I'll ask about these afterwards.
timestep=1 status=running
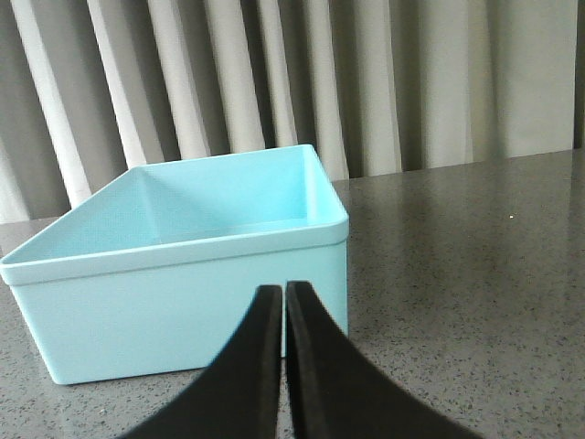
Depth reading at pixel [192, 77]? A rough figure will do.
29 inches
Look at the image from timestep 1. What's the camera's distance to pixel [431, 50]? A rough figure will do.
29 inches
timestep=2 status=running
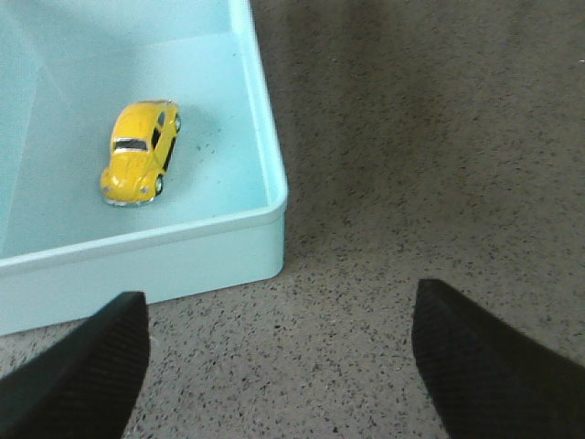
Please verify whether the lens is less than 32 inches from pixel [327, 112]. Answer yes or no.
Yes
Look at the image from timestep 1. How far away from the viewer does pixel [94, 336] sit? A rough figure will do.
12 inches
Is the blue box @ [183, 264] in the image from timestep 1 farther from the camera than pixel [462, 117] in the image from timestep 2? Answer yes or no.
No
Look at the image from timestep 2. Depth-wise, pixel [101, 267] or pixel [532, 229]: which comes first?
Pixel [101, 267]
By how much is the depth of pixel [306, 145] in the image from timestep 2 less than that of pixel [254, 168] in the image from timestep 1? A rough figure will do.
7 inches
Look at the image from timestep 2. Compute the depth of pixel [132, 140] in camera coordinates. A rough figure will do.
14 inches
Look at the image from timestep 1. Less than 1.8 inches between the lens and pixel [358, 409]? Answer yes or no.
No
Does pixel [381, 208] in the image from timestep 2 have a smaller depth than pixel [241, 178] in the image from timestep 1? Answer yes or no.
Yes
